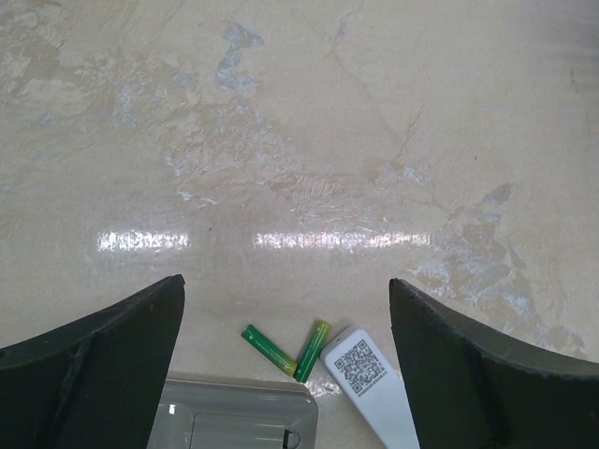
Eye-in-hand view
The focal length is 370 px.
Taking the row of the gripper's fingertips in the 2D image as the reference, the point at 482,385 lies below it.
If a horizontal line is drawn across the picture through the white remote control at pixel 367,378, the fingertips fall above it.
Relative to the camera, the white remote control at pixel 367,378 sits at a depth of 23.9 centimetres.
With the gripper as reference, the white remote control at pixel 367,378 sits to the right.
